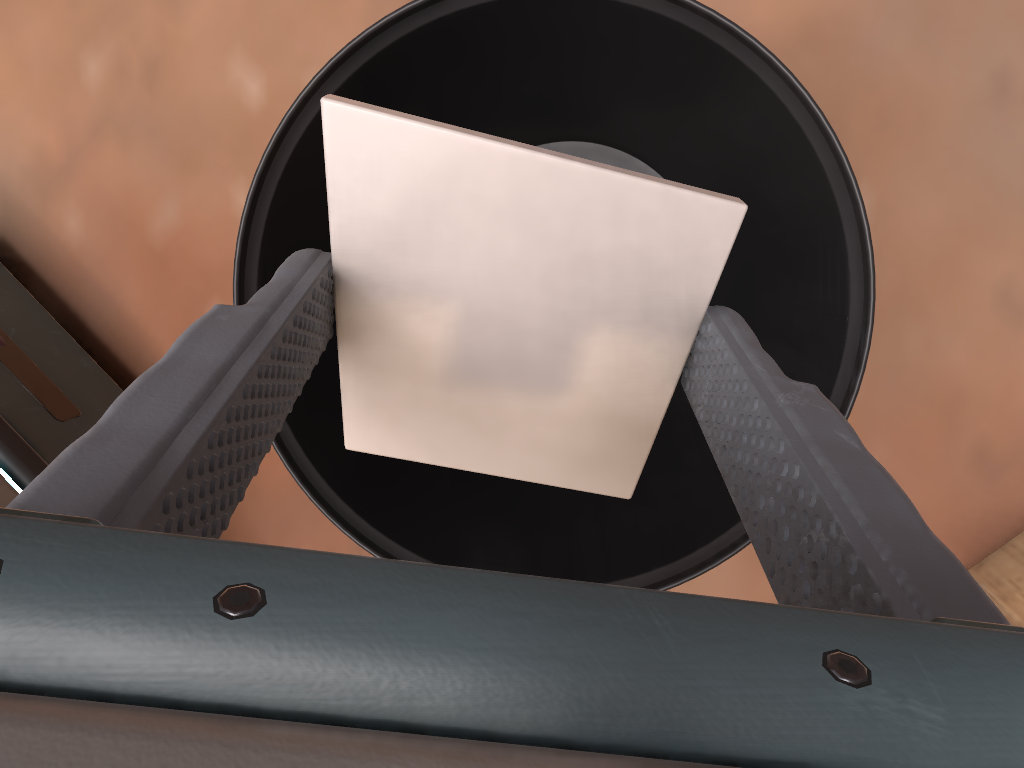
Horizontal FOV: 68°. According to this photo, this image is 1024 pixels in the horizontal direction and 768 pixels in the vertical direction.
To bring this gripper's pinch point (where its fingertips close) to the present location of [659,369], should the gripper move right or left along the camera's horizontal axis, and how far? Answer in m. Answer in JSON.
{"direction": "right", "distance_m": 0.039}

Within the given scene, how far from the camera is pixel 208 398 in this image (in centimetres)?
12.4

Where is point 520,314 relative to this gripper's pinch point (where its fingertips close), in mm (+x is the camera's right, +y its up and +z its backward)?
(1, 1, 9)

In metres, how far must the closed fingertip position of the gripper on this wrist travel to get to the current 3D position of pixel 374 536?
0.146

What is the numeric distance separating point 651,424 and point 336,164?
0.354 feet

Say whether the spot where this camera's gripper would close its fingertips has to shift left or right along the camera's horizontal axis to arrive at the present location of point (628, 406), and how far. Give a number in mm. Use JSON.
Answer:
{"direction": "right", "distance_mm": 32}

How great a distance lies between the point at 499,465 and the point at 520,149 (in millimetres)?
89

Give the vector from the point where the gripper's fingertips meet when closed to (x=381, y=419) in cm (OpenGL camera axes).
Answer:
(-3.7, -2.7, -0.6)

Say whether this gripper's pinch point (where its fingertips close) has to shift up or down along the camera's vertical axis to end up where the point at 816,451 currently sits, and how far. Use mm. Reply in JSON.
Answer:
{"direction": "down", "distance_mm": 30}

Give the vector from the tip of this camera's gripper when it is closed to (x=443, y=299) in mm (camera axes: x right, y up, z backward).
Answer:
(-19, 4, 11)

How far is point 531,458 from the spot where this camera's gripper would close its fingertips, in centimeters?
4.1

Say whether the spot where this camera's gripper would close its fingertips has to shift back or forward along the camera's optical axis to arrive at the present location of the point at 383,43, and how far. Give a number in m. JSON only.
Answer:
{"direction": "forward", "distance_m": 0.073}

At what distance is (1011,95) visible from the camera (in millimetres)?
494

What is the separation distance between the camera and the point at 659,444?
43.3cm

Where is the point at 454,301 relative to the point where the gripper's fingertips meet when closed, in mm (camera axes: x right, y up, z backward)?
(-16, 4, 10)

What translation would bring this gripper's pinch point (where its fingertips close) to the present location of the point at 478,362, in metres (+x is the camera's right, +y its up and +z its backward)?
(-0.010, -0.012, 0.002)

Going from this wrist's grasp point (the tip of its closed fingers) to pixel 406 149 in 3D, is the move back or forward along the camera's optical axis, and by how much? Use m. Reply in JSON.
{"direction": "back", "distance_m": 0.027}

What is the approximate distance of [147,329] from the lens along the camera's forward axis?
0.591 metres

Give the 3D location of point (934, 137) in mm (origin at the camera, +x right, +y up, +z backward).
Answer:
(280, 163, -504)

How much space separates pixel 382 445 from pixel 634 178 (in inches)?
3.95
